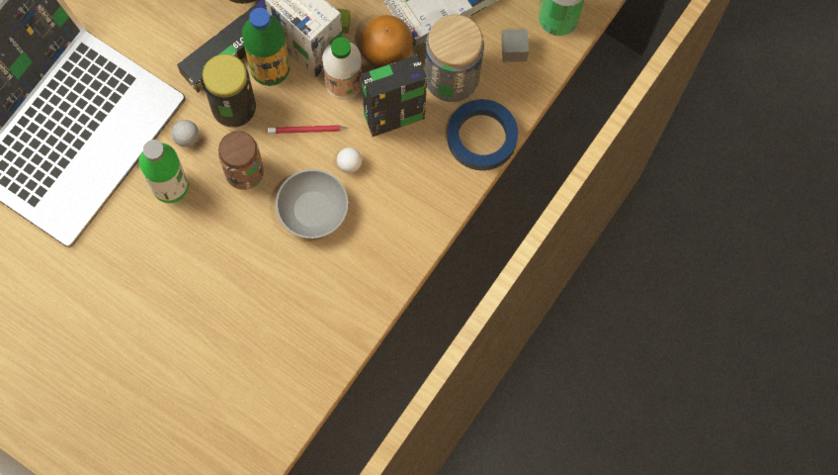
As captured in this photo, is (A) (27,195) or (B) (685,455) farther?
(B) (685,455)

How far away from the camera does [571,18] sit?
231.0 cm

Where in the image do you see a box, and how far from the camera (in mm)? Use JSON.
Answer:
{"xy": [307, 29], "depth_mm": 2207}

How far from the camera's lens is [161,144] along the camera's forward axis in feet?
6.984

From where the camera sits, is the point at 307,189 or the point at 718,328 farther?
the point at 718,328

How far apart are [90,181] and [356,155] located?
41.9cm

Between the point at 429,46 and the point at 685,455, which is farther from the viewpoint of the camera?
the point at 685,455

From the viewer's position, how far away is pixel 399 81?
2163 mm

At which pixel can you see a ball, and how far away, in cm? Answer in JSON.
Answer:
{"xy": [349, 159], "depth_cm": 226.7}

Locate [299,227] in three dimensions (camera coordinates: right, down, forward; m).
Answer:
(-0.186, -0.016, 2.267)

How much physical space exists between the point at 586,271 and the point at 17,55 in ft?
4.184

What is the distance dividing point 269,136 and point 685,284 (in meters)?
1.072

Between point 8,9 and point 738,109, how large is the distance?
1.596 m

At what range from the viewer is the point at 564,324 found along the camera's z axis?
9.736 ft

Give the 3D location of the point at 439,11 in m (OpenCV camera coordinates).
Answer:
(0.033, -0.365, 2.346)

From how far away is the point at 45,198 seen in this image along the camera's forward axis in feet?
7.443

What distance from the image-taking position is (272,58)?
7.355 feet

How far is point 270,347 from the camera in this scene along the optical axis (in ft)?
7.286

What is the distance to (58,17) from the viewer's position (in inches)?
89.88
